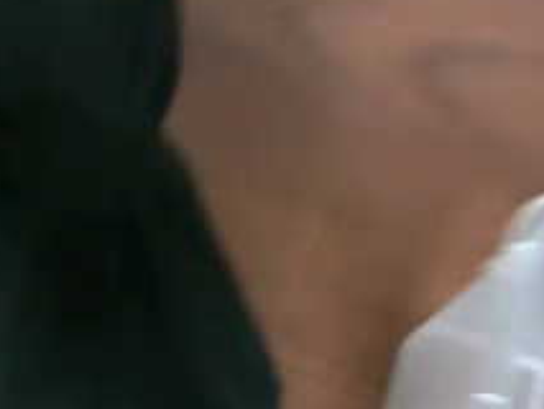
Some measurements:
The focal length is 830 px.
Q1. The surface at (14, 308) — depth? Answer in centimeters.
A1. It's 32.7 centimeters away.

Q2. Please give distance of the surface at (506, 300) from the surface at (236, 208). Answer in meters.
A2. 0.166 meters

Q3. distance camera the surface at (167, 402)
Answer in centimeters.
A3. Roughly 34.8 centimeters.

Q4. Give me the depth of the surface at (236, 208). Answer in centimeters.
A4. I'd estimate 42.1 centimeters.

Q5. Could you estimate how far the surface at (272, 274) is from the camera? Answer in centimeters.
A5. Close to 41.3 centimeters.

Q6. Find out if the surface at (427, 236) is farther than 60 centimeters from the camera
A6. No.

